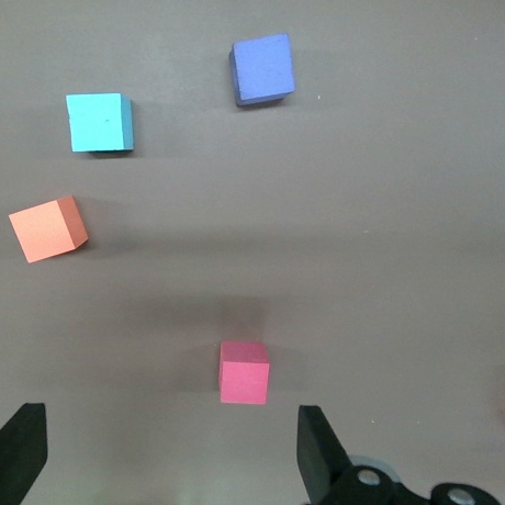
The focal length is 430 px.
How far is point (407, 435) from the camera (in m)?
0.63
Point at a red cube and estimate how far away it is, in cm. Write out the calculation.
Position in the image: (242, 370)
Edge pixels: (242, 403), (245, 341)
Span in pixels = √((245 − 242)² + (403 − 341)²) = 62 px
Real span ≈ 8.0 cm
Depth = focal length × real span / span in pixels = 430 × 8.0 / 62 = 55.5 cm
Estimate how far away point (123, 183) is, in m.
0.53
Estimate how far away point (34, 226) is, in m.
0.48
